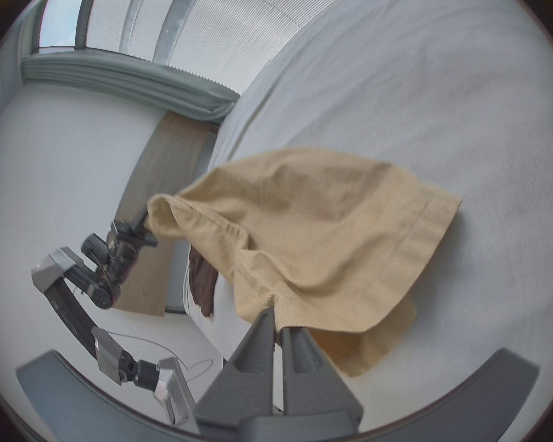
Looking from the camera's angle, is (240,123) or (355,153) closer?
(355,153)

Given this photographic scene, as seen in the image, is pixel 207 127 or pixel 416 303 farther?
pixel 207 127

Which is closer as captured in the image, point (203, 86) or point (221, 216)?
point (221, 216)

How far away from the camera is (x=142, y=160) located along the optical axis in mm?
860

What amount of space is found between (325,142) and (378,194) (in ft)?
0.488

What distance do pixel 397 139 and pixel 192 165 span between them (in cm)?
122.9

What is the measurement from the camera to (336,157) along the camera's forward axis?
0.148 m

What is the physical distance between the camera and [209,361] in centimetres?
81.2

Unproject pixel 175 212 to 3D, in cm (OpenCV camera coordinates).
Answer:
(-16.5, -1.5, 24.0)

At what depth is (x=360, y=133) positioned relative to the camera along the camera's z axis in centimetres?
18.1

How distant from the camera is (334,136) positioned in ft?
0.710

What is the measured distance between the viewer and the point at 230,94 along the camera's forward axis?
1.056m

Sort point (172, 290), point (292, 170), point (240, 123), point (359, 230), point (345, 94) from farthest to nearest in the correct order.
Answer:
1. point (172, 290)
2. point (240, 123)
3. point (345, 94)
4. point (292, 170)
5. point (359, 230)

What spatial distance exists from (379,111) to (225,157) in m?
0.670

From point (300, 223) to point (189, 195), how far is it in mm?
201

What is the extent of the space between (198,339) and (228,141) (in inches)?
47.14

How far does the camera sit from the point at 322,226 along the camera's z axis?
0.513 feet

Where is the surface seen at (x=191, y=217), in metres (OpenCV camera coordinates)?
(-0.132, -0.005, 0.238)

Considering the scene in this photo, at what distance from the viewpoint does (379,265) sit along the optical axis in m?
0.102

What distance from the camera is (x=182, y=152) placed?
104.8 cm

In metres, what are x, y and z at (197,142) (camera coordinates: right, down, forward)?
(-0.616, -0.616, 1.129)

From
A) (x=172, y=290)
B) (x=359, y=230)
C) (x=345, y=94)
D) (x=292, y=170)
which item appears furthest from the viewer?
(x=172, y=290)

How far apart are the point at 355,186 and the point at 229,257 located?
0.184 m
